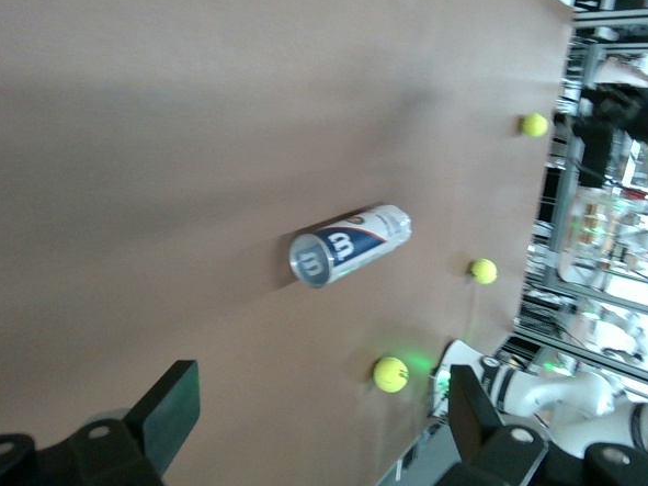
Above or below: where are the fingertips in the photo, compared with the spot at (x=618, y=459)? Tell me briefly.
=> The fingertips appear above the spot at (x=618, y=459) in the photo.
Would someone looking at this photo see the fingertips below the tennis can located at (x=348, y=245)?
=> Yes.
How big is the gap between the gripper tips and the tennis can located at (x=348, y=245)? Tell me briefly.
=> About 0.43 m straight-line.
